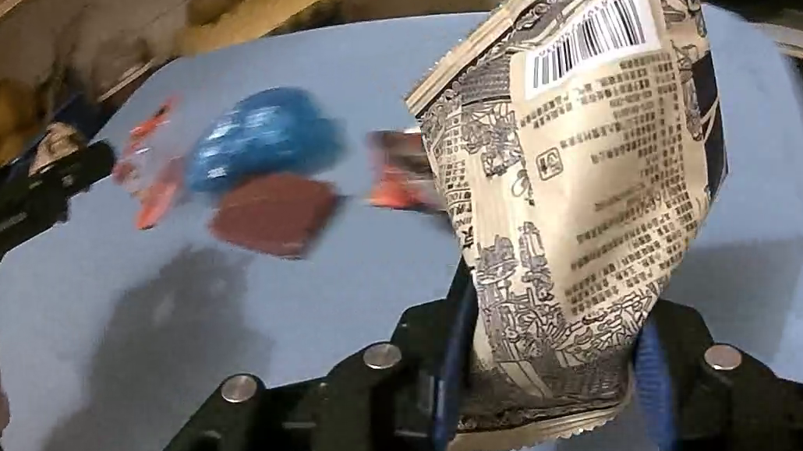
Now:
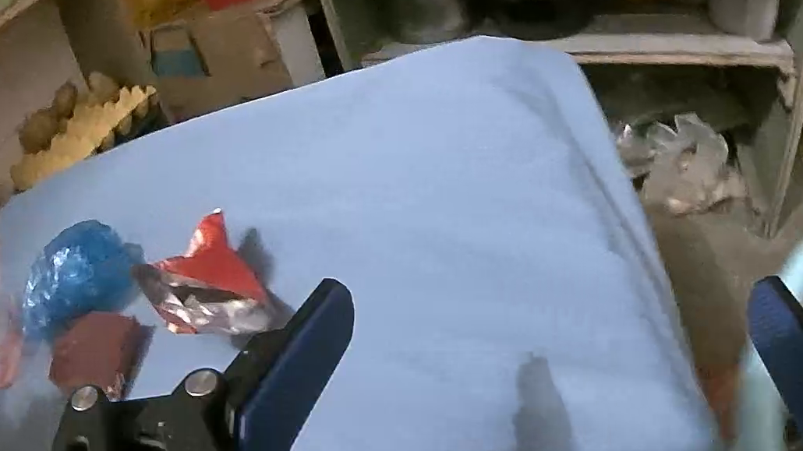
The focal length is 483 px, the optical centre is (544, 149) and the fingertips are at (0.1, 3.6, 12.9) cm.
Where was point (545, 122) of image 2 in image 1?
[768, 103]
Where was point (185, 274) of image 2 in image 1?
[416, 147]
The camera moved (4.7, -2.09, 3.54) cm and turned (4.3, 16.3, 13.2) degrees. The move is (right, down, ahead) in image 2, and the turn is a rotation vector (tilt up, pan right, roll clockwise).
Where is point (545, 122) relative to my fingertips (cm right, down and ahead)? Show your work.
Same point in image 1: (768, 103)
Lens distortion: too large to triangulate
Depth by eye ≈ 32.6 cm
Right of the camera = (x - centre x) · depth / focal length = (545 - 544) · 32.6 / 483 = 0.1 cm
Down from the camera = (y - centre y) · depth / focal length = (122 - 149) · 32.6 / 483 = -1.8 cm
Offset = (right, down, depth) - fingertips = (0.1, -1.8, 32.6) - (0.1, 3.6, 12.9) = (0.0, -5.4, 19.7) cm
Between the fingers? no
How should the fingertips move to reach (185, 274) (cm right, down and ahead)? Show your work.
Same point in image 1: (416, 147)
Lens distortion: too large to triangulate
Depth by eye ≈ 17.5 cm
Right of the camera ≈ -16.9 cm
Down from the camera ≈ 5.9 cm
Offset = (right, down, depth) - fingertips = (-16.9, 5.9, 17.5) - (0.1, 3.6, 12.9) = (-17.0, 2.3, 4.6) cm
Between the fingers? no
